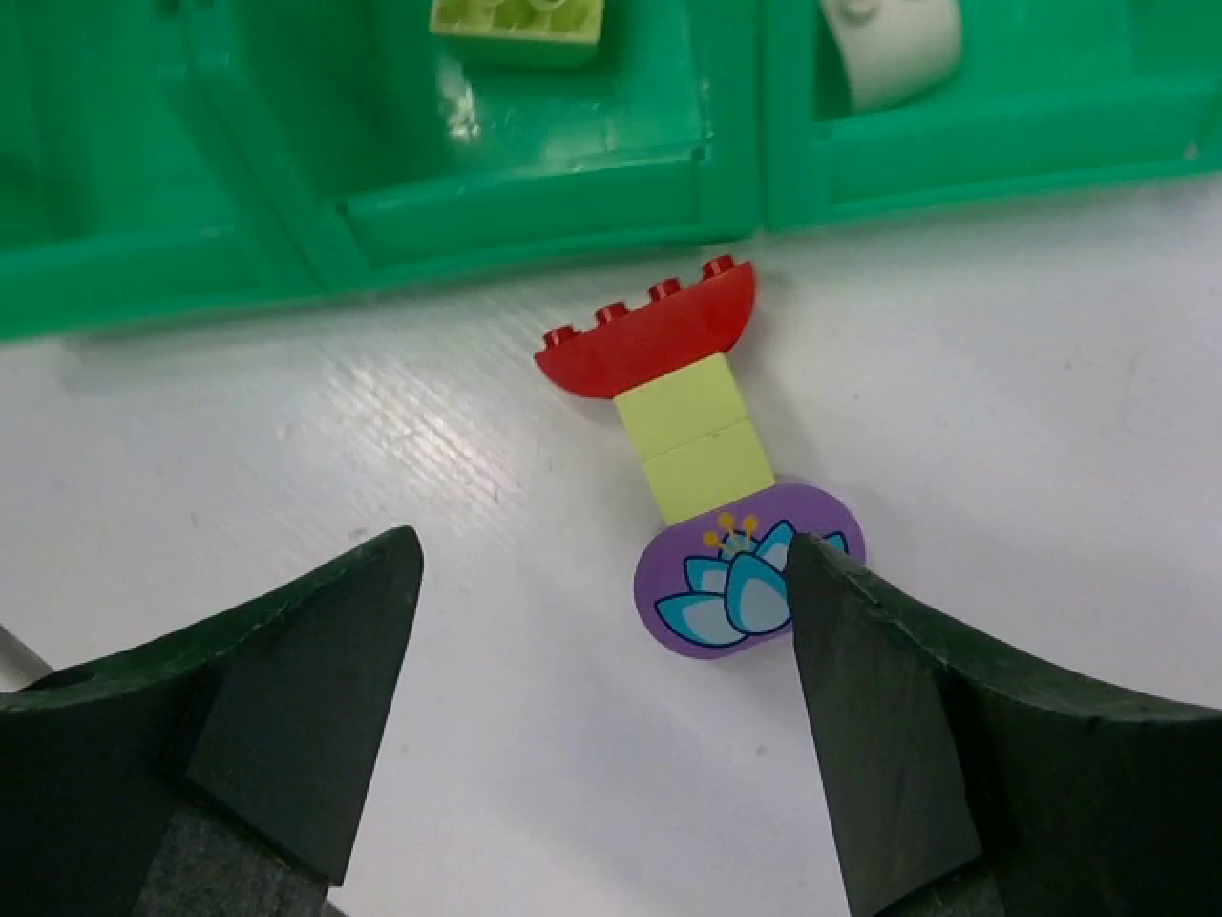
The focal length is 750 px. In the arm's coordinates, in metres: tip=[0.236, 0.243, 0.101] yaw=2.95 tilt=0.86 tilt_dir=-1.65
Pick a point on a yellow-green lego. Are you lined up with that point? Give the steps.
Yellow-green lego: at (718, 469)
Spot straight below the gripper: (647, 508)
Gap right in the image ≈ 0.023 m
Gap up in the image ≈ 0.015 m
Image right, in the arm's axes = (cos(yaw), sin(yaw)) = (cos(2.95), sin(2.95)) = (-0.982, 0.190)
Image up, in the arm's axes = (-sin(yaw), cos(yaw)) = (-0.190, -0.982)
Move = gap right * image right + gap up * image up = 0.023 * (-0.982, 0.190) + 0.015 * (-0.190, -0.982) = (-0.025, -0.010) m
Target = tip + move = (0.236, 0.243) + (-0.025, -0.010) = (0.211, 0.233) m
Distance to move = sqrt((-0.025)^2 + (-0.010)^2) = 0.027 m
Lined up (within 0.02 m)? 0.027 >= 0.02, so no
